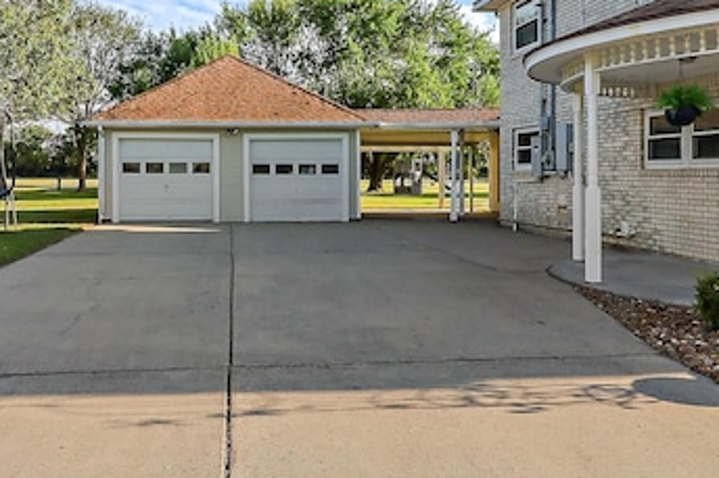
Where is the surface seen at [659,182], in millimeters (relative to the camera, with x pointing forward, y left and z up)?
(10978, -4438, 905)

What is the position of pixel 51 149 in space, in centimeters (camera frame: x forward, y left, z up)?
(3865, 1933, 561)

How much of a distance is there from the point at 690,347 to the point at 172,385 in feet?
12.8

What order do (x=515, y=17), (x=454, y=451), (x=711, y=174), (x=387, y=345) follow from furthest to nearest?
1. (x=515, y=17)
2. (x=711, y=174)
3. (x=387, y=345)
4. (x=454, y=451)

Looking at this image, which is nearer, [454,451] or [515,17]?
[454,451]

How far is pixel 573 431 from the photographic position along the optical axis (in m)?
3.88

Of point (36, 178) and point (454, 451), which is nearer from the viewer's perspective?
point (454, 451)

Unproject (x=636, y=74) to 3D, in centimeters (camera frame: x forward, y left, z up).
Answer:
(945, -359, 223)

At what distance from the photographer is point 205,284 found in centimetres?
789

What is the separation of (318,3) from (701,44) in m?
30.6

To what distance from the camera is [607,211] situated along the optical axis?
12.2 meters

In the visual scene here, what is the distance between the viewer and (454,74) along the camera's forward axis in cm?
3756

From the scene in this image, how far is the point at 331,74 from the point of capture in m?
35.5

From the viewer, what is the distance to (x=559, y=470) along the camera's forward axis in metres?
3.38

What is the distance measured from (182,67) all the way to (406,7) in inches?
511

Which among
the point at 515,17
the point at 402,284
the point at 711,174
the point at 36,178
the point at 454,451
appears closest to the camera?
the point at 454,451

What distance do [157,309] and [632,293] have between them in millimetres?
4972

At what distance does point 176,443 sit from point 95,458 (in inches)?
16.6

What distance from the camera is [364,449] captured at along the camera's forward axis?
348 centimetres

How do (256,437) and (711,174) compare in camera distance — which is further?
(711,174)

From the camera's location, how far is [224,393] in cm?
420

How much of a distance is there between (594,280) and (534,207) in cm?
742

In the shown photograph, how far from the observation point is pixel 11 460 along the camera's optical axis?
121 inches
